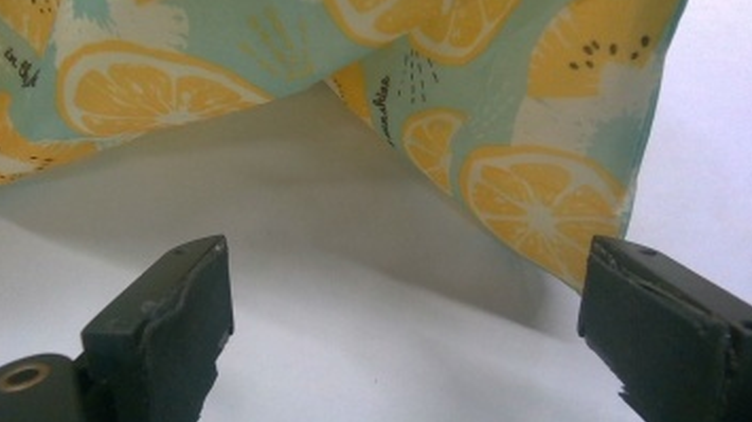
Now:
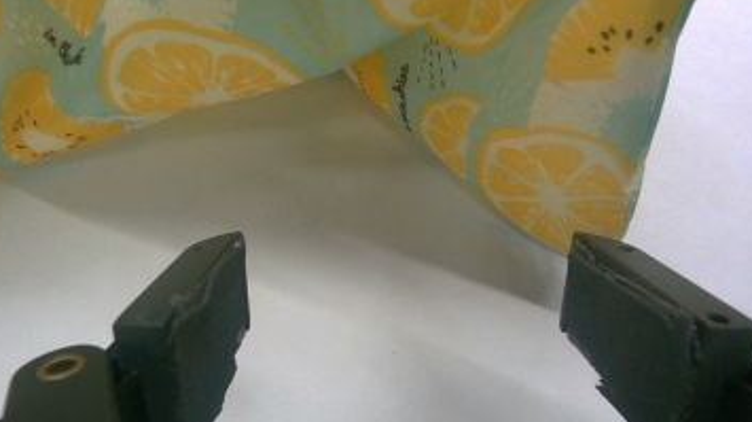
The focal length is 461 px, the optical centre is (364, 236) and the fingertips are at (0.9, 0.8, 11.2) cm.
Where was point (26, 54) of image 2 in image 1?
out of view
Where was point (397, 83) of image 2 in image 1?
[377, 96]
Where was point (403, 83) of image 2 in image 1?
[384, 97]
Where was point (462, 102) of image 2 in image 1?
[444, 118]
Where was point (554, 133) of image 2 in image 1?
[539, 152]
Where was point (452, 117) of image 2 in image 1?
[433, 133]
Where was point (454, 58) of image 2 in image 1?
[435, 71]
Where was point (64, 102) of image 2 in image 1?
[22, 126]
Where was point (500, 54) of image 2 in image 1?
[482, 67]
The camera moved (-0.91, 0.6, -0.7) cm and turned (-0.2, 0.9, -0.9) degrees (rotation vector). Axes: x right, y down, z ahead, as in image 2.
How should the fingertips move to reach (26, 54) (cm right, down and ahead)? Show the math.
Same point in image 1: out of view, so can't triangulate
Estimated depth ~ 13.5 cm
Right of the camera = (x - centre x) * depth / focal length = (26 - 364) * 13.5 / 461 = -9.9 cm
Down from the camera = (y - centre y) * depth / focal length = (54 - 236) * 13.5 / 461 = -5.3 cm
From the fingertips = (right, down, depth) - fingertips = (-9.9, -5.3, 13.5) - (0.9, 0.8, 11.2) = (-10.8, -6.1, 2.3) cm
Between the fingers? no
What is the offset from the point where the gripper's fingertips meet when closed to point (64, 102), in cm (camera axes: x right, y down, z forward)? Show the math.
Same point in image 1: (22, 126)
Lens distortion: small
Corrected for the turn = (22, 126) rotated by (0.2, -0.9, 0.9) degrees = (12, 117)
Shift in x = 12 - 64 = -52 px
Pixels from centre = 12 - 364 = -352 px
Depth = (focal length * move right - pixels from centre * move ahead) / shift = (461 * (-0.91) - (-352) * (-0.7)) / (-52) = (-419.51 - 246.4) / (-52) = -665.91 / (-52) = 12.8 cm
Right of the camera = (x - centre x) * depth / focal length = (64 - 364) * 12.8 / 461 = -8.3 cm
Down from the camera = (y - centre y) * depth / focal length = (102 - 236) * 12.8 / 461 = -3.7 cm
From the fingertips = (right, down, depth) - fingertips = (-8.3, -3.7, 12.8) - (0.9, 0.8, 11.2) = (-9.2, -4.5, 1.6) cm
Between the fingers? no
